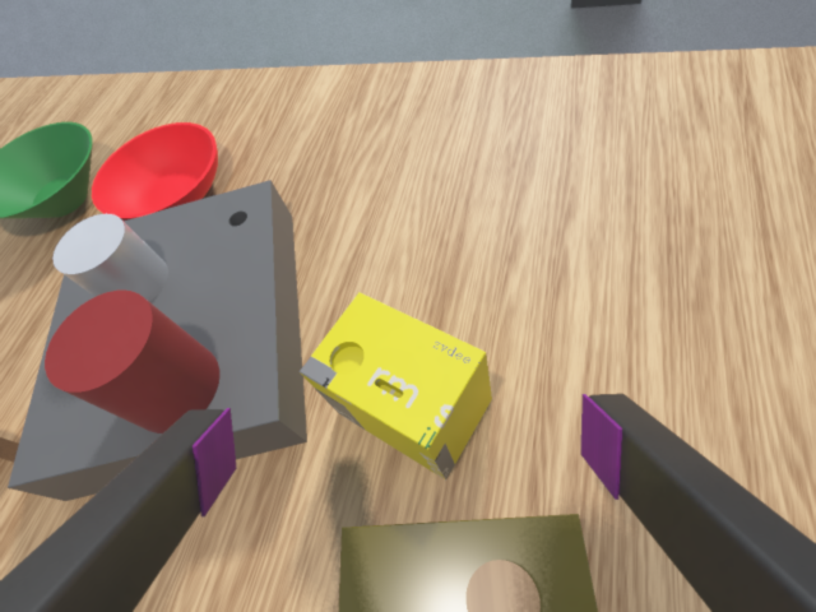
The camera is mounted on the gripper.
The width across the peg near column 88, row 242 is 43 mm.
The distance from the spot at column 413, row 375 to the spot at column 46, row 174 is 423 mm.
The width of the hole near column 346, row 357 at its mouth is 17 mm.
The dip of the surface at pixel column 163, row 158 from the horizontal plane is 43°.
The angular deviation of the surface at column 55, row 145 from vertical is 42°.
